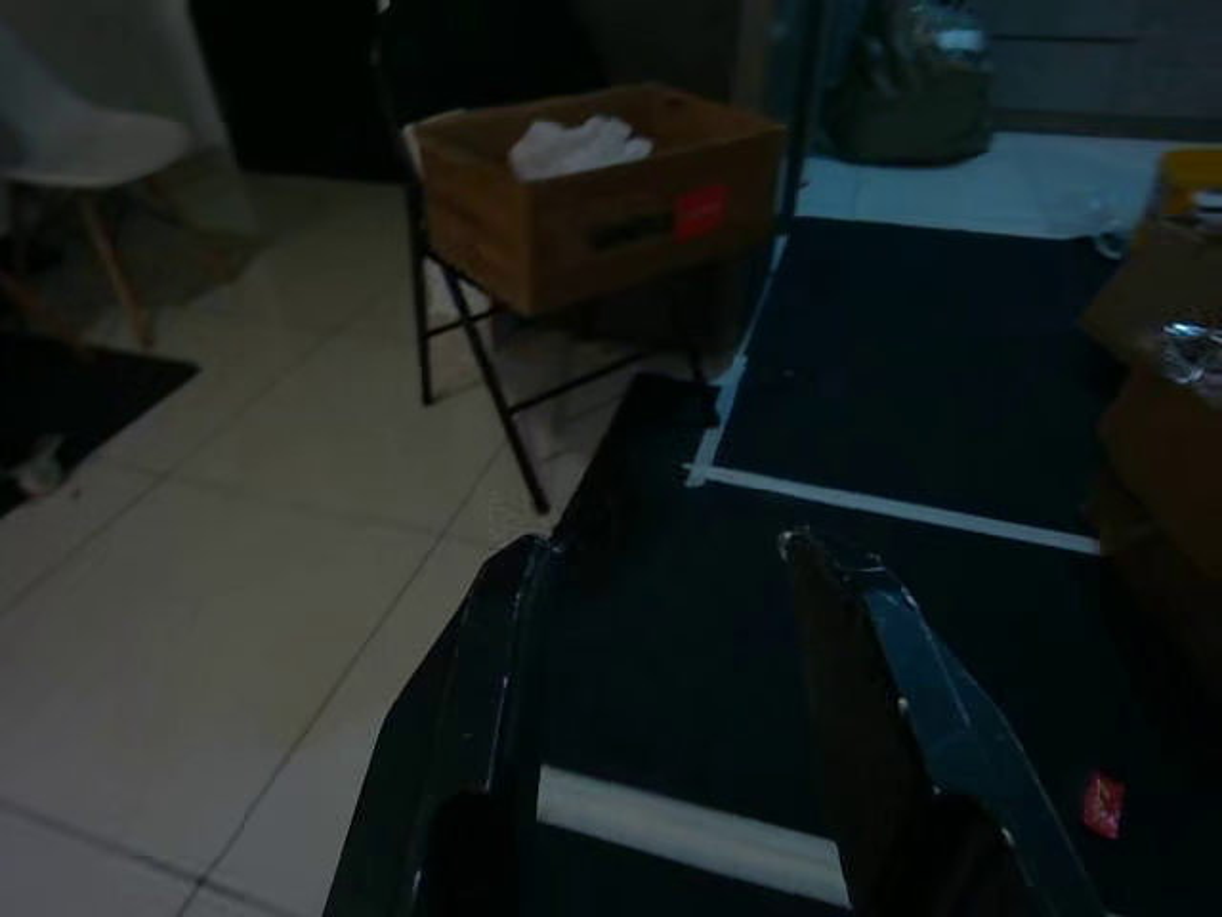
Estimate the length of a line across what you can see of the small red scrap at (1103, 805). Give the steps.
Real size ≈ 6.9 cm
Opposite edges: (1103, 774), (1103, 837)
Size in the image = 837 − 774 = 63 px
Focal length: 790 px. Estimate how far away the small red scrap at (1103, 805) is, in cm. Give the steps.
Distance = focal length × real size / size in the image = 790 × 6.9 / 63 = 86.5 cm
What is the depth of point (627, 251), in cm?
103.2
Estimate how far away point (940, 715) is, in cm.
6.9
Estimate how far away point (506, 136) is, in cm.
116.9
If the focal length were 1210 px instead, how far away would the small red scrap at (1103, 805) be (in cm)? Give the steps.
Distance = focal length × real size / size in the image = 1210 × 6.9 / 63 = 132.5 cm
